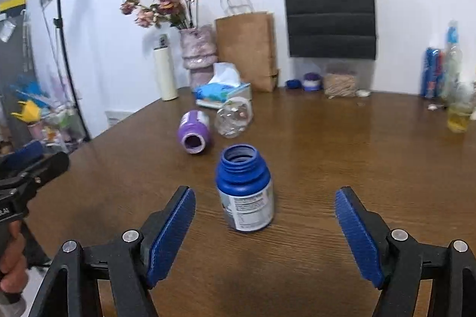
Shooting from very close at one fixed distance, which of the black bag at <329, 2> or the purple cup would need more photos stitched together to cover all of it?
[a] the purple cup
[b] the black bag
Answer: [b]
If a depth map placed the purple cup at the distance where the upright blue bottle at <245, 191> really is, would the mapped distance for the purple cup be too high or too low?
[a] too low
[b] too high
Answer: [a]
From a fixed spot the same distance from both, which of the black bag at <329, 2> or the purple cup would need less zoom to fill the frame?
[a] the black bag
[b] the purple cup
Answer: [a]
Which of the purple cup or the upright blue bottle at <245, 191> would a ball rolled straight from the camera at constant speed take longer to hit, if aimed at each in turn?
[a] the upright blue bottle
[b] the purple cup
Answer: [b]
